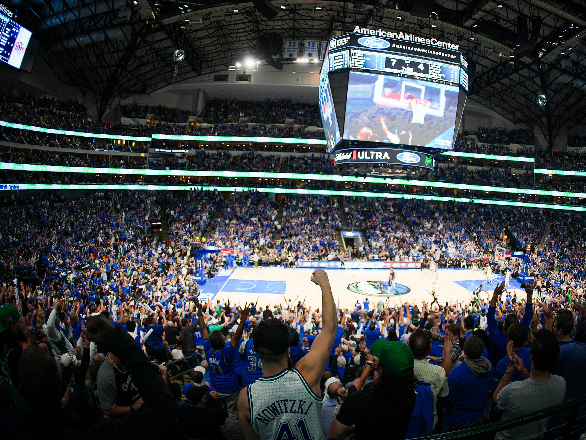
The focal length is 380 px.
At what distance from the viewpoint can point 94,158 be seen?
40608mm

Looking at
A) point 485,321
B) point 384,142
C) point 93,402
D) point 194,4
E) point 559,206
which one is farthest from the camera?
point 559,206

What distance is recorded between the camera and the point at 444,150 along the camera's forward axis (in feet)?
73.5

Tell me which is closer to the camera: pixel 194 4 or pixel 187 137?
pixel 194 4

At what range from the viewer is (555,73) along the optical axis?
38817mm

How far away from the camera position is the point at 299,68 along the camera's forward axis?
46078mm

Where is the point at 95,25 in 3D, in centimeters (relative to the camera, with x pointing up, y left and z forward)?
(1565, 1586, 3045)

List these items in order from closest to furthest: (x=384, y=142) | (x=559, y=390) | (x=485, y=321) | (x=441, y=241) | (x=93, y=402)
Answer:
1. (x=559, y=390)
2. (x=93, y=402)
3. (x=485, y=321)
4. (x=384, y=142)
5. (x=441, y=241)

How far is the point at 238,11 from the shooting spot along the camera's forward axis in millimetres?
32531

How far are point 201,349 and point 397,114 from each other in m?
16.6

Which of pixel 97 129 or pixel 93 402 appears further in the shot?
pixel 97 129

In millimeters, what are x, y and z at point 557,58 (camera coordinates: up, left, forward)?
(14445, -23758, 34590)

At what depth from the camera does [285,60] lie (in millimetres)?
42429

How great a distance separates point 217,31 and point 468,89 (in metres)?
25.3

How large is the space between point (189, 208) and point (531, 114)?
140 ft

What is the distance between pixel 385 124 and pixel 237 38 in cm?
2650

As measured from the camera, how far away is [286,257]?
3234 cm

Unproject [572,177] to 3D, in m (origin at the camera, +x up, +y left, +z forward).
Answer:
(5.30, -34.80, 48.06)

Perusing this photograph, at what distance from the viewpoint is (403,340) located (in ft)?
24.5

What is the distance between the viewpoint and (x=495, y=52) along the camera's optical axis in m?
35.4

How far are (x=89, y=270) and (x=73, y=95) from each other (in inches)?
1110

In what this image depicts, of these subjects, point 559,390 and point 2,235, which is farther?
point 2,235

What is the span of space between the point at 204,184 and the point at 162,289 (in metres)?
24.2
